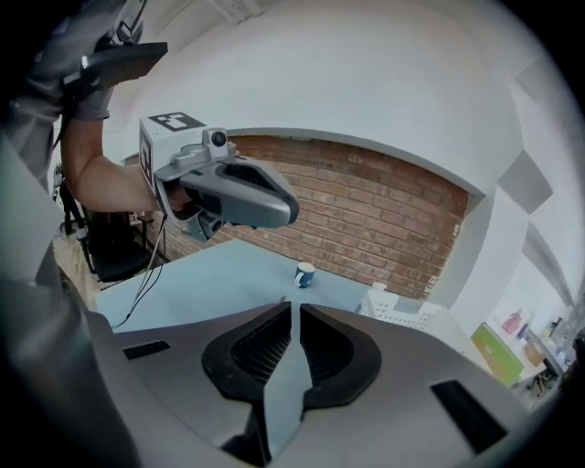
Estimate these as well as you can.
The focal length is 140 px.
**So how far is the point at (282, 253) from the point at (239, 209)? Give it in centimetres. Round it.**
About 73 cm

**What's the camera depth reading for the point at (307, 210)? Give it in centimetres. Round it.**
About 72 cm

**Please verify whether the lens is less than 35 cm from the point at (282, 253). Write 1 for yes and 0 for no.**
0

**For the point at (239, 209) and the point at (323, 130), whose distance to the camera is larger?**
The point at (323, 130)

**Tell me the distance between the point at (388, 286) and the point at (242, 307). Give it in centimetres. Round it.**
About 74 cm

